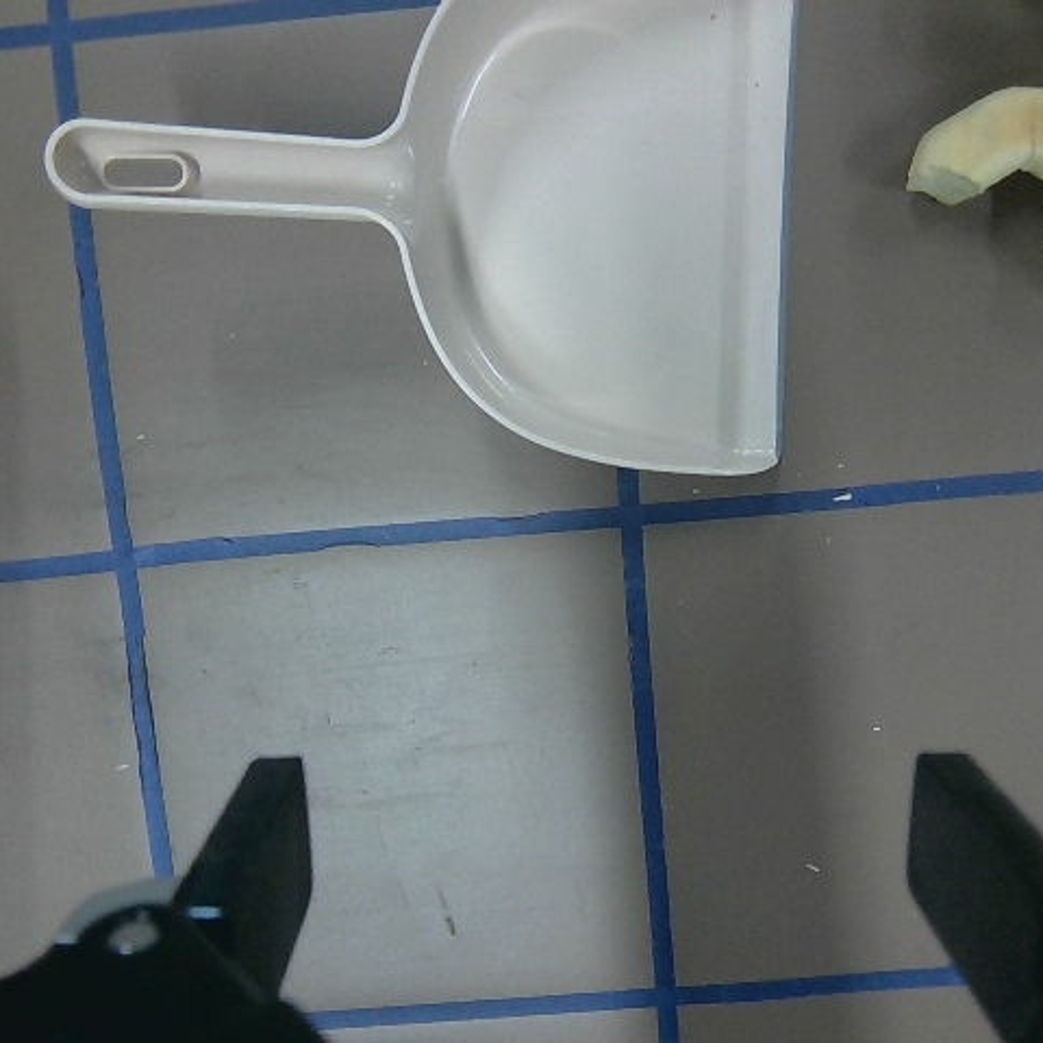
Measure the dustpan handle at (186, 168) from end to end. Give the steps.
Physical span ~ 13.7 cm
Edges: (45, 162), (412, 179)
Apparent span = sqrt((412 - 45)**2 + (179 - 162)**2) = 367 px
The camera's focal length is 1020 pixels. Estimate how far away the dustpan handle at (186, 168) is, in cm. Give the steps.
Distance = focal length * physical span / apparent span = 1020 * 13.7 / 367 = 38.1 cm
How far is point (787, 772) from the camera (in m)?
0.48
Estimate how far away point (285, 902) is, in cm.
12.5
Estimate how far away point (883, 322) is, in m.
0.46
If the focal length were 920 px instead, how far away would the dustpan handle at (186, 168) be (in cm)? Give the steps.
Distance = focal length * physical span / apparent span = 920 * 13.7 / 367 = 34.3 cm
